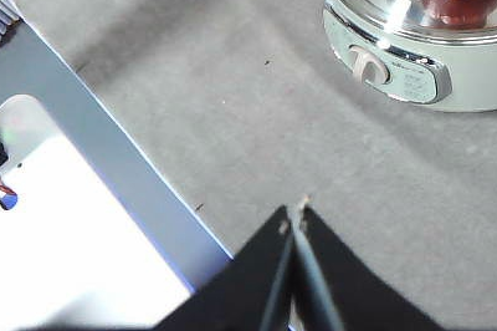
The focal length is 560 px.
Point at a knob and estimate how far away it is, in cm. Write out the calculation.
Location: (368, 69)
Endpoints: (350, 57), (387, 81)
Size in pixels = √((387 - 350)² + (81 - 57)²) = 44 px
Actual size ≈ 3.4 cm
Distance = focal length × actual size / size in pixels = 560 × 3.4 / 44 = 43.3 cm
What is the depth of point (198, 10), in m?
0.613
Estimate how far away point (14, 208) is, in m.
0.556
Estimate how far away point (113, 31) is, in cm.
62.7
